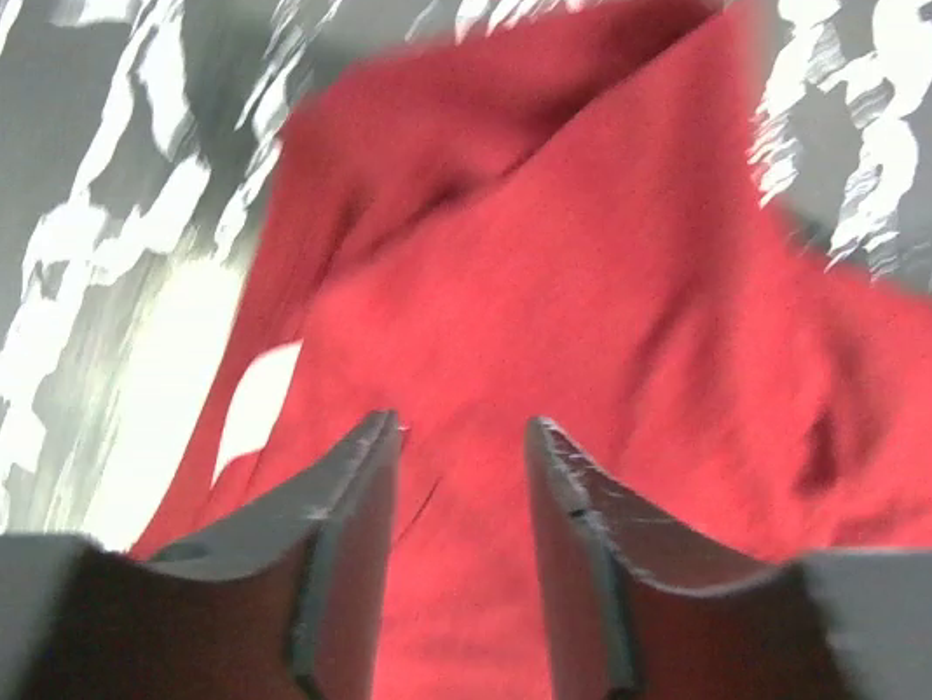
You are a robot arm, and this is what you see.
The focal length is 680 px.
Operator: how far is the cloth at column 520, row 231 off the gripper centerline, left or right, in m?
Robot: 0.018 m right
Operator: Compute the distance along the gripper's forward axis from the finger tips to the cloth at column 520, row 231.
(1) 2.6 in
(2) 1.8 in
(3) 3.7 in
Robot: (3)
